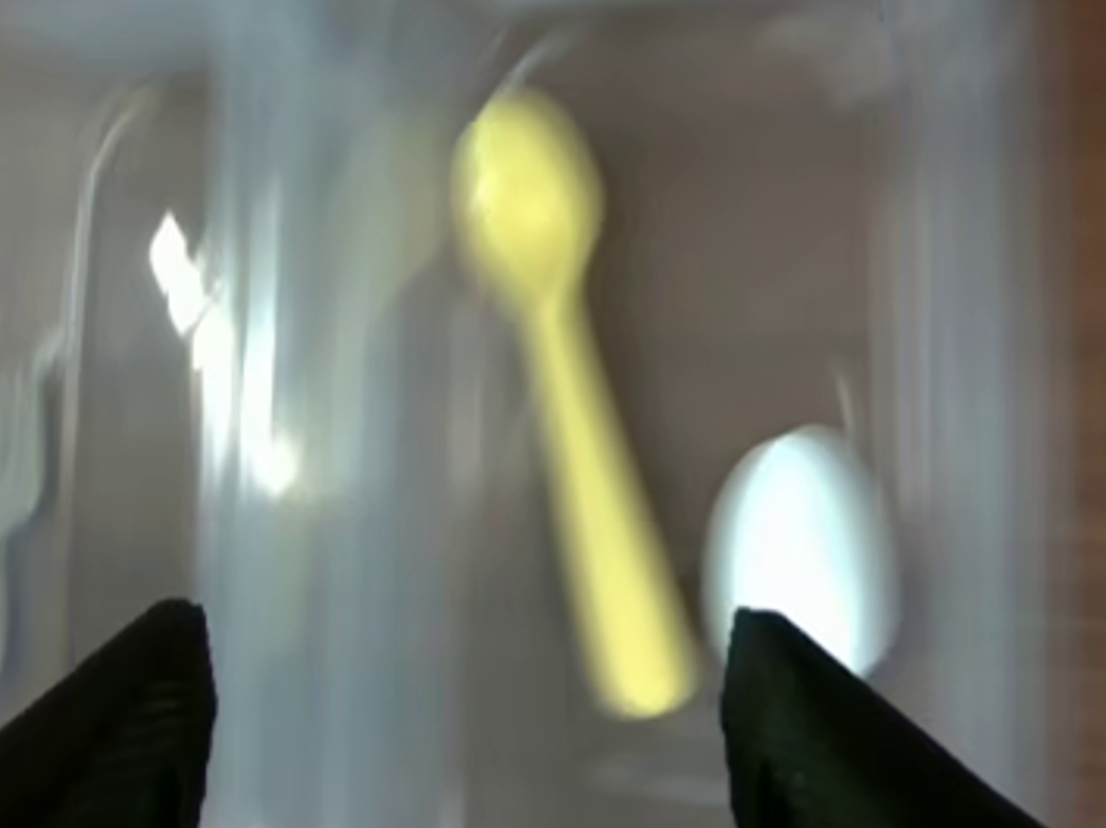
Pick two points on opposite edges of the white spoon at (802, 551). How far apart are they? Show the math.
True size ≈ 4.3 cm
Edges: (707, 551), (891, 551)
Apparent size = 891 − 707 = 184 px
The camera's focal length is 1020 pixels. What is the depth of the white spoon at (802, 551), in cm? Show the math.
Distance from the camera = focal length × true size ÷ apparent size = 1020 × 4.3 ÷ 184 = 23.8 cm
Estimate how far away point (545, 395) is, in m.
0.269
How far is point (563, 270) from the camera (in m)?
0.265
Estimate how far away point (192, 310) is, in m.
0.316
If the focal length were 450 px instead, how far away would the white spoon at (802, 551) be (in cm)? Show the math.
Distance from the camera = focal length × true size ÷ apparent size = 450 × 4.3 ÷ 184 = 10.5 cm
